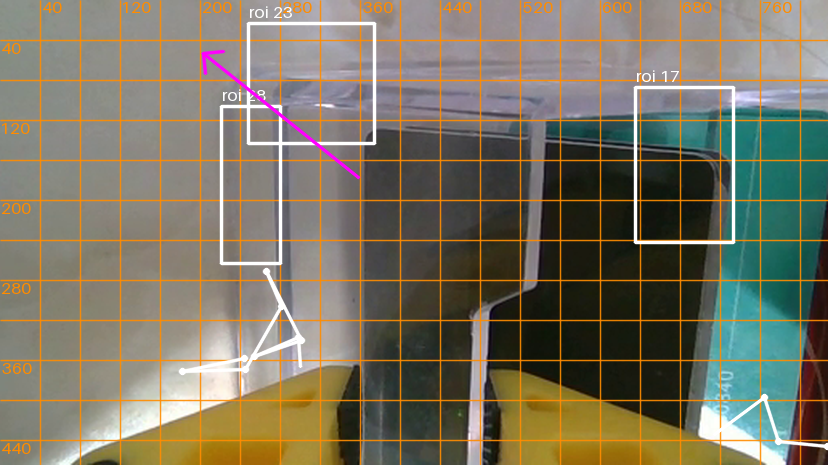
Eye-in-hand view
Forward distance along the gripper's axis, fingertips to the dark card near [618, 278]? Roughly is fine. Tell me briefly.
About 7 millimeters along the axis.

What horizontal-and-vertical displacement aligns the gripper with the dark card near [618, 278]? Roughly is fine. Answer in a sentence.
Correction is 29 millimeters right and 17 millimeters up.

